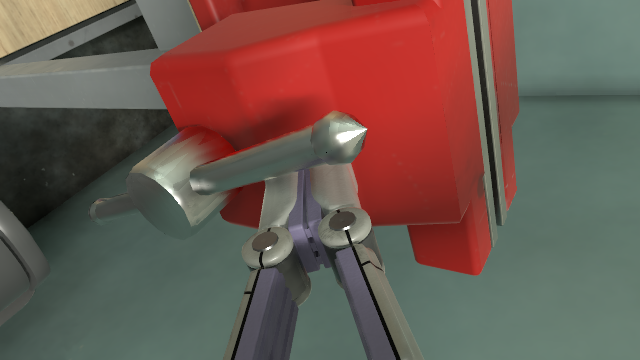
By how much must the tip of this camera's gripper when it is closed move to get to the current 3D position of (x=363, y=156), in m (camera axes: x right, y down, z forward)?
(0.016, -0.014, 0.025)

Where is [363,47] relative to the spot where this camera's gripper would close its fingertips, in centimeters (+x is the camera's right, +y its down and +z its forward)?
(1.4, -4.3, 0.3)

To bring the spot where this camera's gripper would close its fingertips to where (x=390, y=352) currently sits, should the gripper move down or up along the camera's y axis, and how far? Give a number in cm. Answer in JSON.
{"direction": "down", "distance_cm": 2.1}

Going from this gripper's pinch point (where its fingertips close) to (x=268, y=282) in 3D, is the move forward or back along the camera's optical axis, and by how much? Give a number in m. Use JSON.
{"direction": "back", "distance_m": 0.033}

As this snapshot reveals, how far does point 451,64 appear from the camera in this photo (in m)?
0.139

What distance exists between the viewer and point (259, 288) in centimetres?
9.5

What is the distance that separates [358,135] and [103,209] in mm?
143

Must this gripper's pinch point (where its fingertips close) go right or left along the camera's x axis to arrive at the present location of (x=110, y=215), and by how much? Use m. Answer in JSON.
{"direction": "left", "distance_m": 0.086}

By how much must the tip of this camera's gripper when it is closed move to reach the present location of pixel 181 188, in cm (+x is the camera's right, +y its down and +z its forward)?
(-4.0, -0.3, 1.6)

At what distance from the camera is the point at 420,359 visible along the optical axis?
2.96 inches

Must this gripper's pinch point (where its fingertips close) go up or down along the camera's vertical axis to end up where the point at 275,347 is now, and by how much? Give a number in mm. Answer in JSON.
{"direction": "down", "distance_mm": 26}

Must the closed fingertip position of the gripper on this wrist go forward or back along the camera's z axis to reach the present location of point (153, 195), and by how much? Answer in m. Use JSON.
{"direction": "forward", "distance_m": 0.020}

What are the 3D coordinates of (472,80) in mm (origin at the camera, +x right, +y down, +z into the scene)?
(50, -32, 155)

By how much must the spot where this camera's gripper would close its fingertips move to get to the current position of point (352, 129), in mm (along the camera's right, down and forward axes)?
(9, -17, -28)

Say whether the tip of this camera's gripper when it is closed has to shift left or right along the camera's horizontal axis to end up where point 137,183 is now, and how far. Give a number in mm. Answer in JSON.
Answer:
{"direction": "left", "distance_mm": 56}

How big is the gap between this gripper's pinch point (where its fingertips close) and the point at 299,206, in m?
0.014

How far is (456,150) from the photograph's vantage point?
14.9 cm

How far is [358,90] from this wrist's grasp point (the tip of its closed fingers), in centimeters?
3.7
